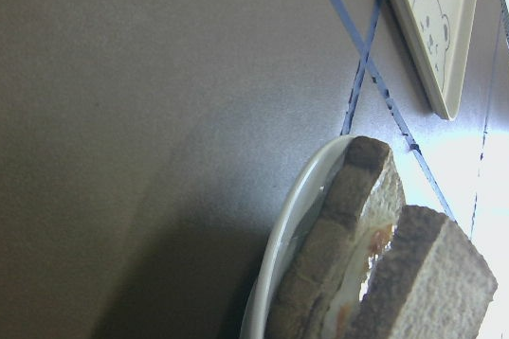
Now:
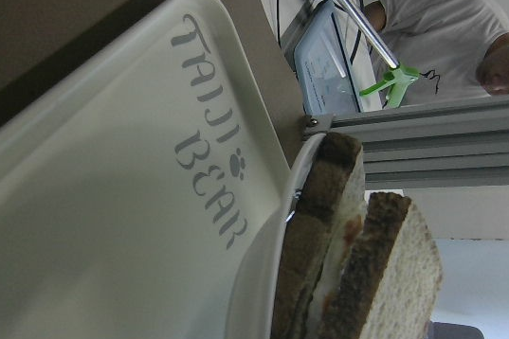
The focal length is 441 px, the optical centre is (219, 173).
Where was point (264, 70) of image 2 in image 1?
out of view
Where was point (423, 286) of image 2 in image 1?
moved
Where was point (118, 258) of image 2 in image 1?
out of view
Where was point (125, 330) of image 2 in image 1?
out of view
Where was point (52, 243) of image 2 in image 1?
out of view
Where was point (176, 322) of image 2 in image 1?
out of view
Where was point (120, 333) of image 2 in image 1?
out of view
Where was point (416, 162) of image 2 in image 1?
out of view
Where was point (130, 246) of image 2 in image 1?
out of view
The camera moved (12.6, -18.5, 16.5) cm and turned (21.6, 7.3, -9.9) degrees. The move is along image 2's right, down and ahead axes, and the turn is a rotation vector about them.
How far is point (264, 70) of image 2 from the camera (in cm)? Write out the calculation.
In image 1: out of view, so can't triangulate
Estimated depth ≈ 32.0 cm
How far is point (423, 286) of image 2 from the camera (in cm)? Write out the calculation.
In image 1: it moved, so can't triangulate
Estimated depth ≈ 15.4 cm
